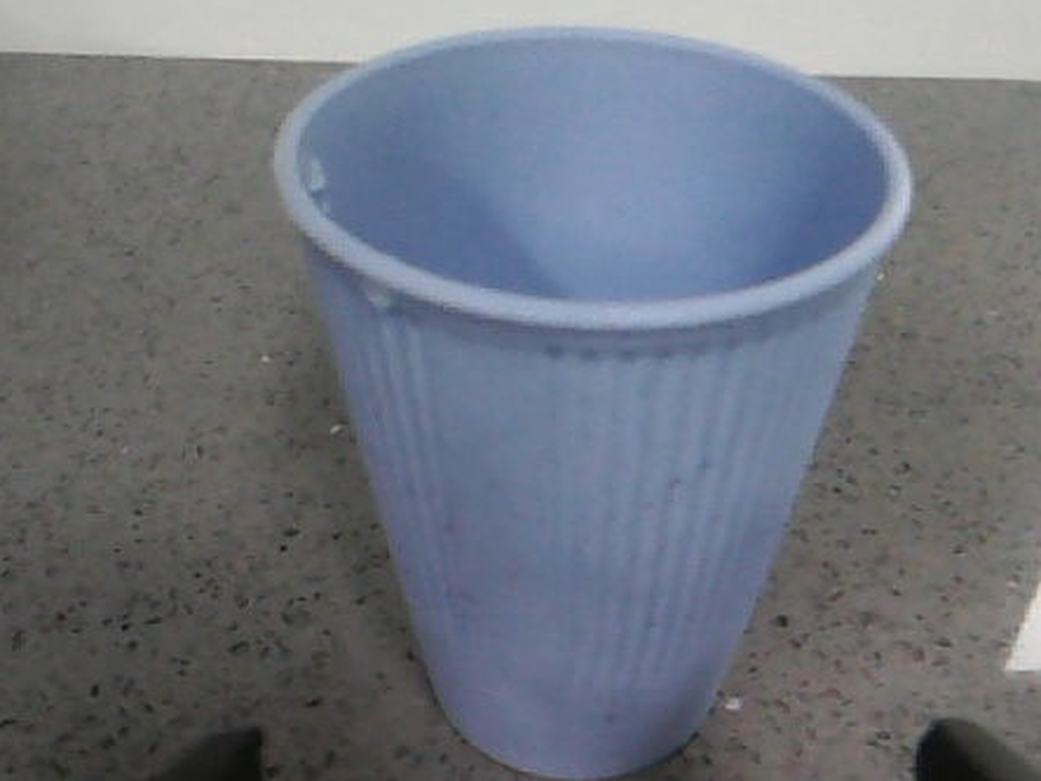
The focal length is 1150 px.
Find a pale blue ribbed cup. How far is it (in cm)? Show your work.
Position in the image: (596, 245)
Endpoints: (548, 28), (735, 640)
Apparent size = √((735 - 548)² + (640 - 28)²) = 640 px
True size ≈ 10.2 cm
Distance from the camera = focal length × true size / apparent size = 1150 × 10.2 / 640 = 18.3 cm
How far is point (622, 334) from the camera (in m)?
0.125
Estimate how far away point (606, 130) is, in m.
0.184
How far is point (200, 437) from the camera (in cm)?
27.1
